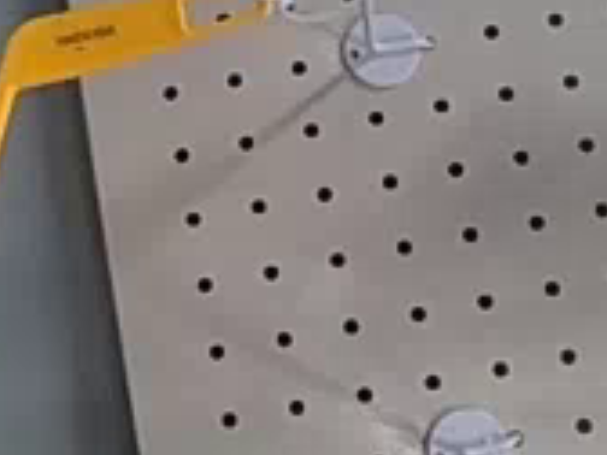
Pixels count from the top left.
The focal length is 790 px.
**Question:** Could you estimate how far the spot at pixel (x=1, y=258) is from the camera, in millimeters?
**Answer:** Its depth is about 367 mm.

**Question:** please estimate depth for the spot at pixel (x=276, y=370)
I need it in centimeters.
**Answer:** About 33.4 cm from the camera.

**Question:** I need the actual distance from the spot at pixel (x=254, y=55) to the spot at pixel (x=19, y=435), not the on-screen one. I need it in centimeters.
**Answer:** The distance is about 20.8 cm.

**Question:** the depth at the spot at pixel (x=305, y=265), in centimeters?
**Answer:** Looks like 34.0 cm.

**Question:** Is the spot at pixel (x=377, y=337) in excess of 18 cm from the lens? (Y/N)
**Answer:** Y.

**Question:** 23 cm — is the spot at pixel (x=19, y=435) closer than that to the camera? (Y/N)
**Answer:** N.

